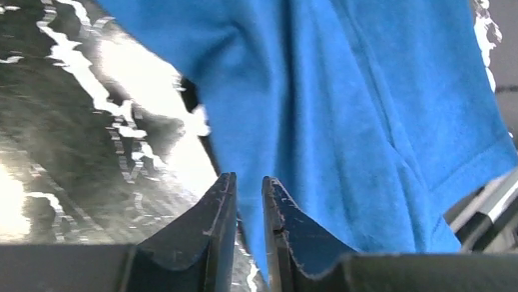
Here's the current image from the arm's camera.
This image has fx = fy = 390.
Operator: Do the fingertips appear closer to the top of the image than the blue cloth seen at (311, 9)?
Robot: no
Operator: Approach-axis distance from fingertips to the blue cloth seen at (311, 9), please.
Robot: roughly 3.6 in
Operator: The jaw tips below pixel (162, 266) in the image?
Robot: no
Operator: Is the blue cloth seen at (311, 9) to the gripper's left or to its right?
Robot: right
